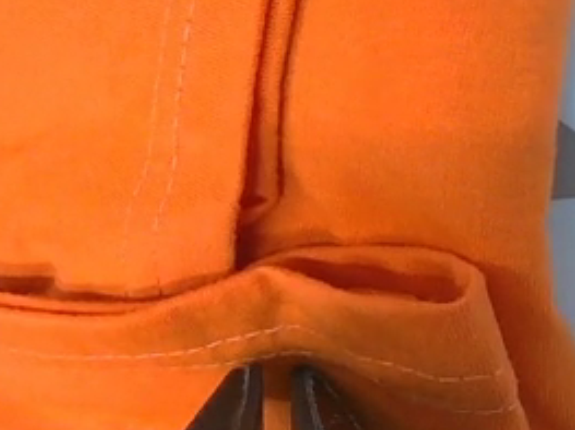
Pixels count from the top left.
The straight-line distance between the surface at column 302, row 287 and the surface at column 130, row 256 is 3 cm.
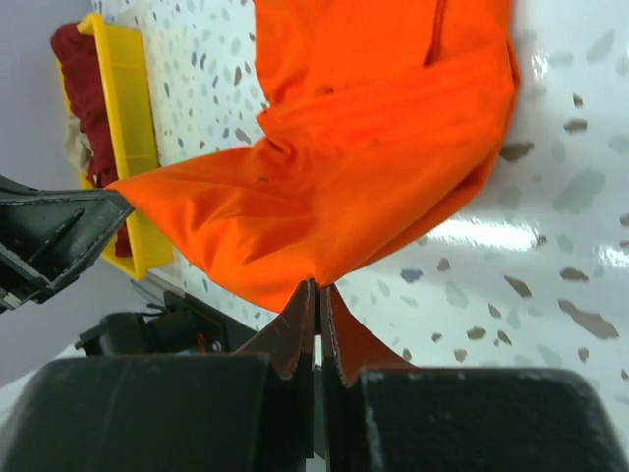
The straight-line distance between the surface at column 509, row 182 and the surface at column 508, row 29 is 8 cm.
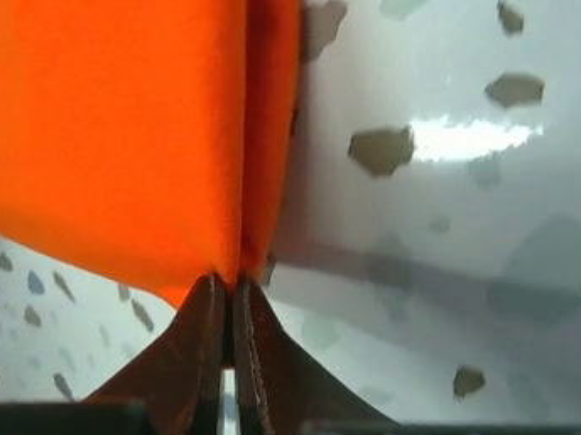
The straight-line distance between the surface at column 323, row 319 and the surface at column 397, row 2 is 8 cm.
